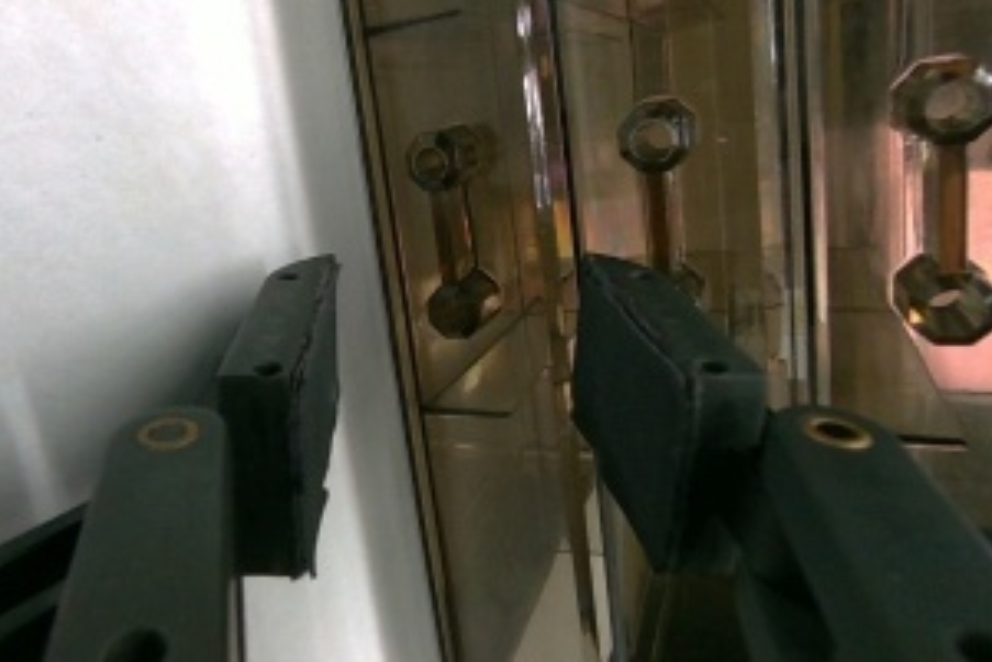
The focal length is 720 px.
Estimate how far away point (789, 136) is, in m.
0.098
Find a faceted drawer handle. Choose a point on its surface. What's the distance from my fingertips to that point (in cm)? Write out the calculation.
Where the fingertips would meet: pixel (453, 321), depth ~ 11.2 cm
Faceted drawer handle: pixel (950, 93), depth ~ 8.2 cm
Ahead = object depth - fingertip depth = 8.2 - 11.2 = -3.0 cm
Right of the fingertips ~ 5.5 cm
Down from the fingertips ~ -2.8 cm
Total distance = sqrt(ahead**2 + right**2 + down**2) = sqrt((-3.0)**2 + 5.5**2 + (-2.8)**2) = 6.9 cm
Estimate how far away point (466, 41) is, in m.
0.116
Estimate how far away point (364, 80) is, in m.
0.125
